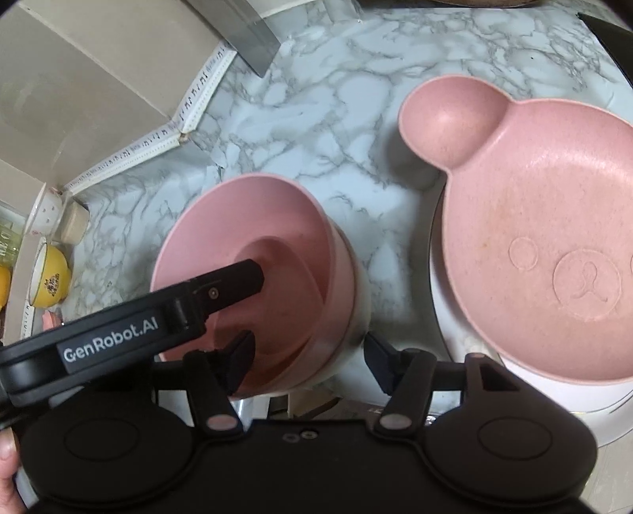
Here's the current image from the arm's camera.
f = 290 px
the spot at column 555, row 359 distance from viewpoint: 0.104m
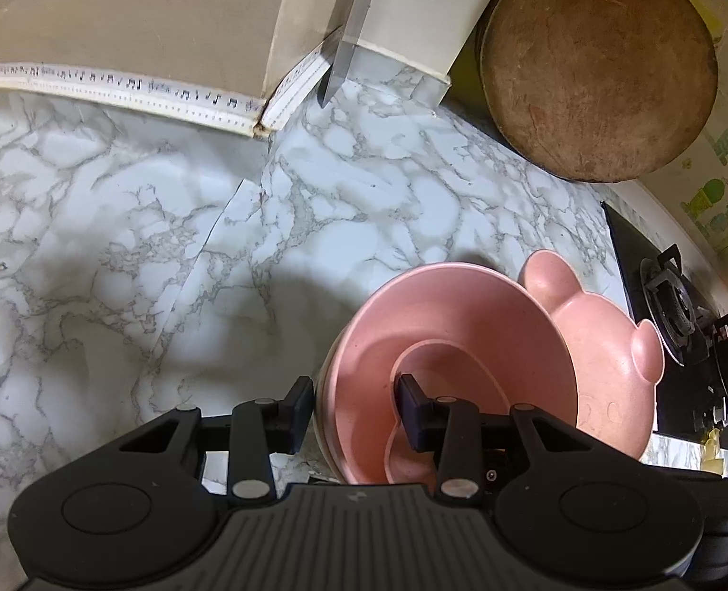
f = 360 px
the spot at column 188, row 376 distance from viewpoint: 0.195m
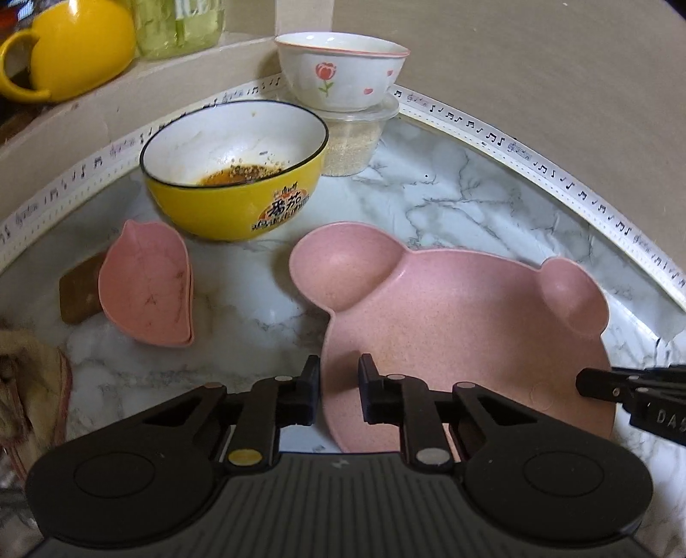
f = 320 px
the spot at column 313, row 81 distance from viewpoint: 0.207m
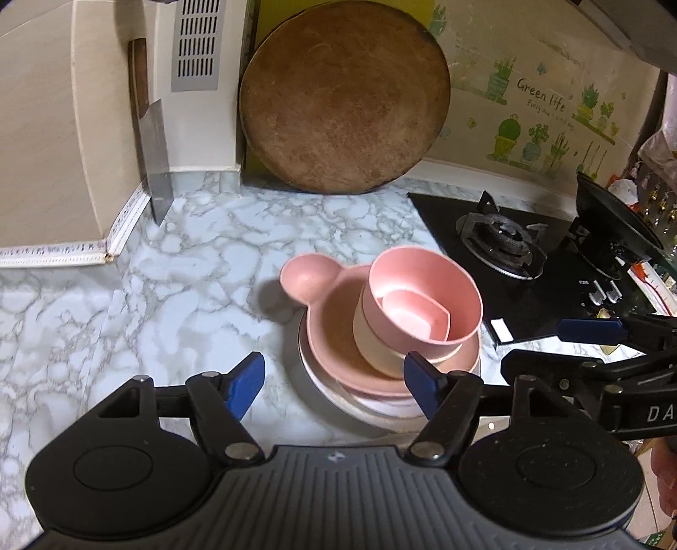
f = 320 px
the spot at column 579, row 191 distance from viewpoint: 0.619m
